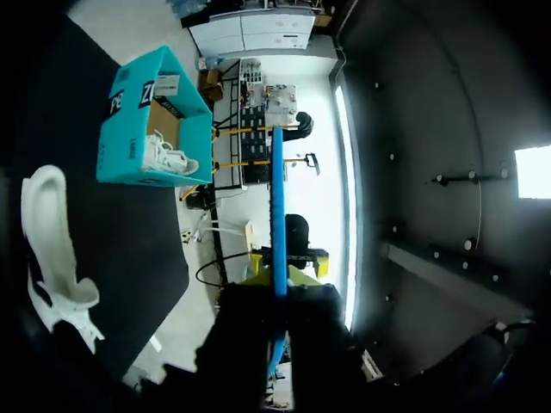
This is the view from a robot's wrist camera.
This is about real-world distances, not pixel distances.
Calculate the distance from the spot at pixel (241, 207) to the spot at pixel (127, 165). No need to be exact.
about 2.9 meters
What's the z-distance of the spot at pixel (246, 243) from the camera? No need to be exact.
about 2.6 meters
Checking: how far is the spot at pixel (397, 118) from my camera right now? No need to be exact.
about 2.5 meters
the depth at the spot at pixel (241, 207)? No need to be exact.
about 3.1 meters
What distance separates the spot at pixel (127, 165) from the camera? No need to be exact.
about 0.2 meters
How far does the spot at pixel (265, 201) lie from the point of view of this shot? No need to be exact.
about 3.1 meters
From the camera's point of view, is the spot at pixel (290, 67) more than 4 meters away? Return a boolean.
false
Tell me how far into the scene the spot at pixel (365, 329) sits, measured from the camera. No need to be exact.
about 3.3 meters
